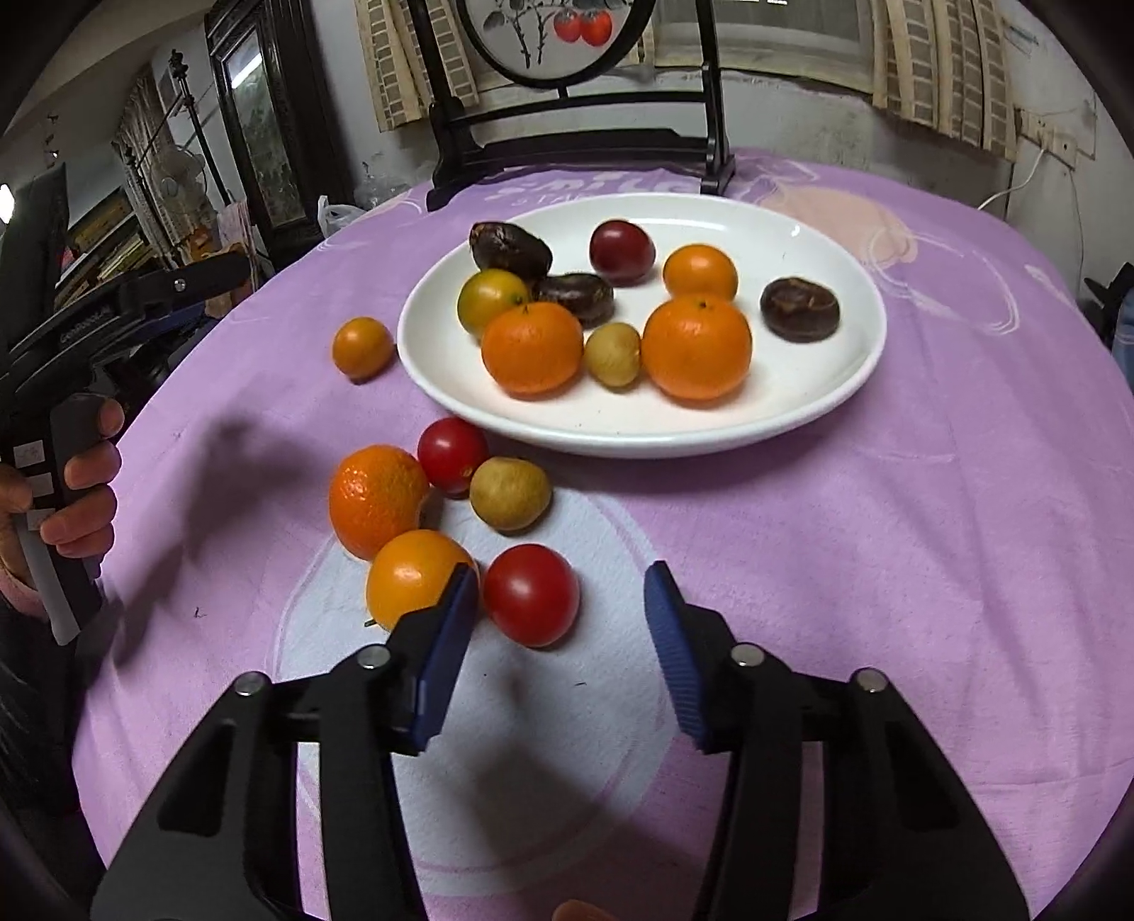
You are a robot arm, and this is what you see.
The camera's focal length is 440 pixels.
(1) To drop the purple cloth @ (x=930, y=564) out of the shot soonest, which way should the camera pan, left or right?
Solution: Left.
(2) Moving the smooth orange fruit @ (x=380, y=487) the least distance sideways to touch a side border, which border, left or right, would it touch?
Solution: Left.
